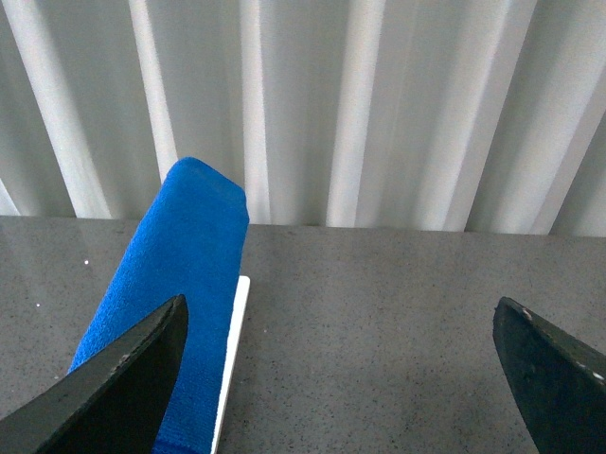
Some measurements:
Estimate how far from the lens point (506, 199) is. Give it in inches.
The depth is 26.3 inches.
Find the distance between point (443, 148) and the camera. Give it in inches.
23.8 inches, roughly.
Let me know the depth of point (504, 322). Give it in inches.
That's 3.8 inches.
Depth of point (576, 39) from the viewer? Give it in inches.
20.2 inches.
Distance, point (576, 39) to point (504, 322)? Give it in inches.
Straight line: 23.6 inches.
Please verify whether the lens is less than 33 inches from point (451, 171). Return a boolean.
True
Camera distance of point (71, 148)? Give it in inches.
That's 22.8 inches.
